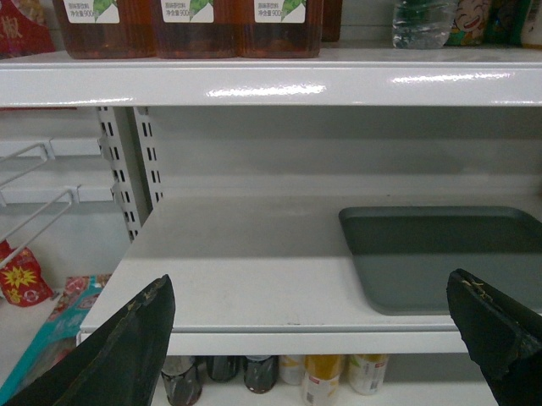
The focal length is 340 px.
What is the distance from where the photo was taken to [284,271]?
1.614ft

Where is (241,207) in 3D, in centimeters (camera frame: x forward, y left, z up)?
(65.3, 6.9, 0.4)

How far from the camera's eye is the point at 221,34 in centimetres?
29.4

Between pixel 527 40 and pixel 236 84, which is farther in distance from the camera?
pixel 527 40

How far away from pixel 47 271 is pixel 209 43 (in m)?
0.790

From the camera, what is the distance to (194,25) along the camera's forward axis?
287mm

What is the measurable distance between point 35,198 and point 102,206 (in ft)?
0.431

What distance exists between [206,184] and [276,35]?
460mm

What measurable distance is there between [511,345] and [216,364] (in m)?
0.650

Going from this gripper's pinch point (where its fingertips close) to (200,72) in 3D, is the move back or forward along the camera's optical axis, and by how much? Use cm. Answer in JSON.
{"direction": "forward", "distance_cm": 17.0}

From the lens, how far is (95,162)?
27.44 inches

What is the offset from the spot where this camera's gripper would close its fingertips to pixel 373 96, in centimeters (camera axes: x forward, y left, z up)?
(17.2, -6.7, 11.3)

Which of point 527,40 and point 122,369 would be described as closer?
point 122,369

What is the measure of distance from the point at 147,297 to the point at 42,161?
0.749 meters

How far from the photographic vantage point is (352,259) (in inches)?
20.30

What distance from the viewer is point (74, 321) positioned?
65.2 centimetres

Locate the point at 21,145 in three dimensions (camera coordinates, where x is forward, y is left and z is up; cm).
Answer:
(65.7, 49.3, 12.5)

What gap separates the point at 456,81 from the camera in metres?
0.266

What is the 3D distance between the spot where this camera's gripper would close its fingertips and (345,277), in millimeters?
396

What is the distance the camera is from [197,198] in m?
0.670

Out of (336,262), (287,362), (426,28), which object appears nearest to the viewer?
(426,28)

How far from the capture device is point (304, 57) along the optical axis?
30.4 cm

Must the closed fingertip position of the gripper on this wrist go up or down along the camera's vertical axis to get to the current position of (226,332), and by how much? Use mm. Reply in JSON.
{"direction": "down", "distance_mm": 126}

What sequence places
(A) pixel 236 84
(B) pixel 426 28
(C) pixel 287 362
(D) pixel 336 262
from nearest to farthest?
(A) pixel 236 84 → (B) pixel 426 28 → (D) pixel 336 262 → (C) pixel 287 362

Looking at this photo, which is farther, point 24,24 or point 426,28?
point 24,24

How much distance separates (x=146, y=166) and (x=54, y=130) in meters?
0.174

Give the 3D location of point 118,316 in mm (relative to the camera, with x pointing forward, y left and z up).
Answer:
(80, 37, -25)
